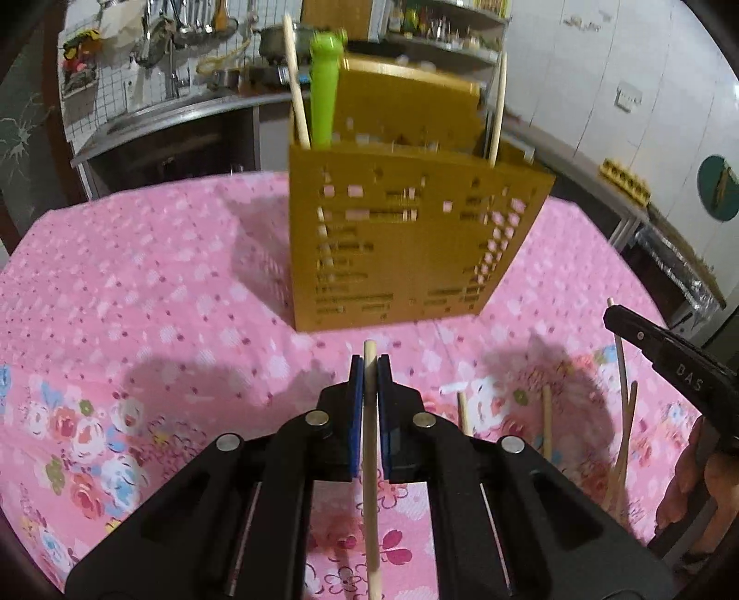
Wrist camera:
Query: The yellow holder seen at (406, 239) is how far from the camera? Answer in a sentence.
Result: That's 149 millimeters.
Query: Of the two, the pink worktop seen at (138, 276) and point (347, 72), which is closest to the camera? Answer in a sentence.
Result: I'd say point (347, 72).
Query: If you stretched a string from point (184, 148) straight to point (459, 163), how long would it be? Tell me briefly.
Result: Looks like 964 millimeters.
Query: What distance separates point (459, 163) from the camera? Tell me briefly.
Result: Approximately 118 millimeters.
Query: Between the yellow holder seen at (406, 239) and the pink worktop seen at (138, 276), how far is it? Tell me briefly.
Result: Straight line: 230 millimeters.
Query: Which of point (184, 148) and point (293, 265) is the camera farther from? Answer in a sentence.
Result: The farther one is point (184, 148).
